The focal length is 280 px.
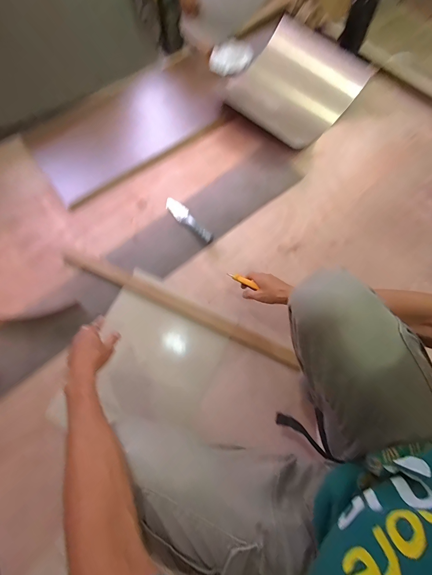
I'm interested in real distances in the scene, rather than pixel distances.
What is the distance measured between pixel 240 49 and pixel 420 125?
795 millimetres

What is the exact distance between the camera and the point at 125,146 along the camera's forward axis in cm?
116.9

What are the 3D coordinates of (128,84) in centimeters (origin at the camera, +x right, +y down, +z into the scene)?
(-32.8, -76.3, 105.7)

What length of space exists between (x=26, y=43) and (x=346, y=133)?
111.5cm

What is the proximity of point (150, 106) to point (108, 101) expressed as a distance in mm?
155

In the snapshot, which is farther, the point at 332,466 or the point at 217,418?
the point at 217,418

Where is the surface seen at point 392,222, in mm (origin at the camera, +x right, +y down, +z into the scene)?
(559, -207, 894)

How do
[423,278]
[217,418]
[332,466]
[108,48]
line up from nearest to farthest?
[332,466] → [217,418] → [423,278] → [108,48]

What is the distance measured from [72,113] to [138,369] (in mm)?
1012

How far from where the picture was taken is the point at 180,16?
115.4 centimetres

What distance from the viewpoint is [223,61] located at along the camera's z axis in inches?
45.97

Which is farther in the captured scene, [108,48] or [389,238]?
[108,48]

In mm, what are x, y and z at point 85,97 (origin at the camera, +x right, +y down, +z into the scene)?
(-491, -717, 1065)

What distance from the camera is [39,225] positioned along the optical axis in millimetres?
932

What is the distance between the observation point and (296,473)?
457 millimetres

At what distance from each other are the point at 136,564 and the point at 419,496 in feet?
0.917

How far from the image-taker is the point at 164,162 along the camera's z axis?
991 millimetres

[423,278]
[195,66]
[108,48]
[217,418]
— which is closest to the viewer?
[217,418]

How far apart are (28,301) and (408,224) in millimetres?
1217

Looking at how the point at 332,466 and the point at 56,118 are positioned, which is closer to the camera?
the point at 332,466

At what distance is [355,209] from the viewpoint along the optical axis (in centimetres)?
92.5

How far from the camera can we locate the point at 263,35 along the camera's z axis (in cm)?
141.8

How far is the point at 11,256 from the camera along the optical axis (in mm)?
874
